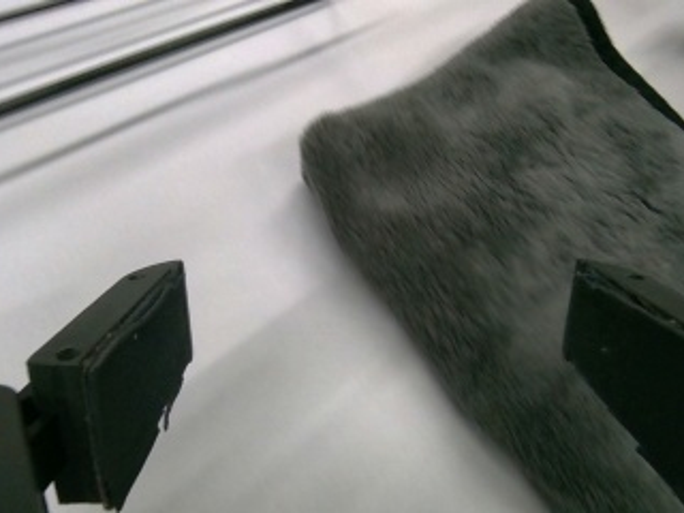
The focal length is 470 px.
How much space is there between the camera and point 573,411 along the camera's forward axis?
0.422 ft

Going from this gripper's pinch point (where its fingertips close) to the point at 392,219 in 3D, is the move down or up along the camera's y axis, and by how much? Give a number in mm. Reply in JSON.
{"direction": "up", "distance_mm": 20}

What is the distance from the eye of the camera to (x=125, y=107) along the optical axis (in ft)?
0.558

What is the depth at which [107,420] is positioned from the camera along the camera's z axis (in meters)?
0.066

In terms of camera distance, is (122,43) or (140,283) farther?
(122,43)

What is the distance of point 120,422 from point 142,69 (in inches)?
6.10

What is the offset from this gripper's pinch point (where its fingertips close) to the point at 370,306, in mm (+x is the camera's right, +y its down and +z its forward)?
(3, 9, 38)

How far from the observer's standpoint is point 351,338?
146 mm

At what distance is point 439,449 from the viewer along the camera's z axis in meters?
0.135

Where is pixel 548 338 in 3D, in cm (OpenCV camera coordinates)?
(6.2, 2.5, 14.1)

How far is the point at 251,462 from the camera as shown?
12.5 cm

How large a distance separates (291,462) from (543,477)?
0.233 ft

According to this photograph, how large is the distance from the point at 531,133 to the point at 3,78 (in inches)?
7.69

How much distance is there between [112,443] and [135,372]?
1.2cm

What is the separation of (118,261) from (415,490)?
11.1 centimetres

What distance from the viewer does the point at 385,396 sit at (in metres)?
0.139

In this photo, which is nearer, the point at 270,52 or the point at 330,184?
the point at 330,184

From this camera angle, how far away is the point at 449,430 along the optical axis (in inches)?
5.44

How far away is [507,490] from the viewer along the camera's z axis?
0.133 metres

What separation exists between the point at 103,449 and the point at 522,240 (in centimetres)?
13.2

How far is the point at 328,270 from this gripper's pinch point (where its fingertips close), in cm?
4.2

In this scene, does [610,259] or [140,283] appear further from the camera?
[610,259]

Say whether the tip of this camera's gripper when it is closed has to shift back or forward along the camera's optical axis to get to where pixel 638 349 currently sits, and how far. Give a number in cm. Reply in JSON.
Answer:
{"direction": "back", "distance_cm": 3.9}

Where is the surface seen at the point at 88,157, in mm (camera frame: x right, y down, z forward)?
(-88, -35, 158)

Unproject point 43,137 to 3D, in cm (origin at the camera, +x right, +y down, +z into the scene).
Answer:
(-10.5, -4.2, 15.9)

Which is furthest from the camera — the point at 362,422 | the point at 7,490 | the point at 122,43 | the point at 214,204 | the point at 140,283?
the point at 122,43

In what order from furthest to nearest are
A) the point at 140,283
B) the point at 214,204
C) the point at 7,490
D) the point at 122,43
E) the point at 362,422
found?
the point at 122,43
the point at 214,204
the point at 362,422
the point at 140,283
the point at 7,490
